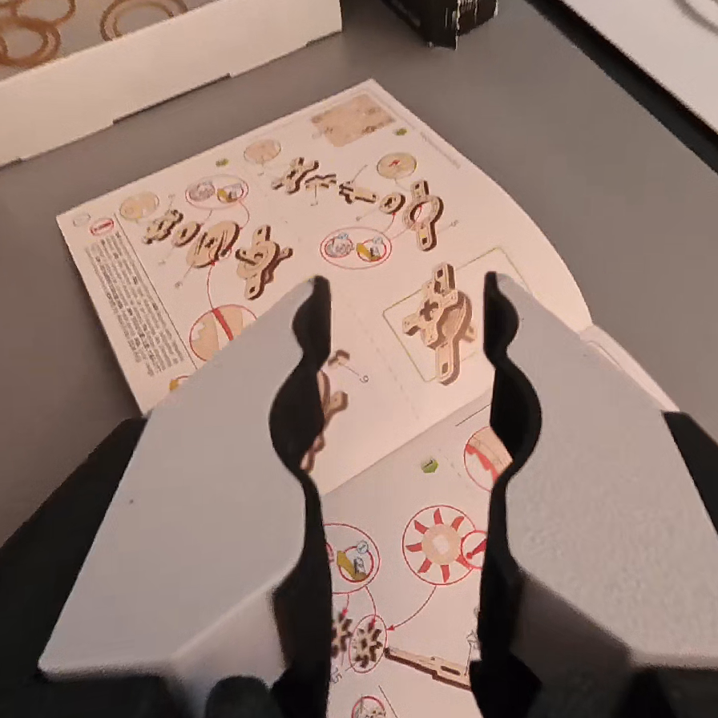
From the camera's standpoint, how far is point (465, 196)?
22.7 centimetres

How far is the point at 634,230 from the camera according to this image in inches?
9.21

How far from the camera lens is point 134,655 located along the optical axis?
0.219ft

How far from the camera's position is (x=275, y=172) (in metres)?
0.251

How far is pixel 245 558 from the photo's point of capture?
0.247ft

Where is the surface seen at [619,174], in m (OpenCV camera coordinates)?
(0.105, -0.074, 0.246)

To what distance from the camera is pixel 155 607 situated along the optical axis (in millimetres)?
71

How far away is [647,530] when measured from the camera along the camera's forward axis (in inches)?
2.91

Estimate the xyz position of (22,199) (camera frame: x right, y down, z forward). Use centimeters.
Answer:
(-12.8, -6.3, 26.1)

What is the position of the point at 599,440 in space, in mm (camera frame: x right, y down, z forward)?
(34, 11, 87)

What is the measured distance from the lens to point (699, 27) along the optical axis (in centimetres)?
27.7

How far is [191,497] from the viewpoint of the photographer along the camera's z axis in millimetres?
84
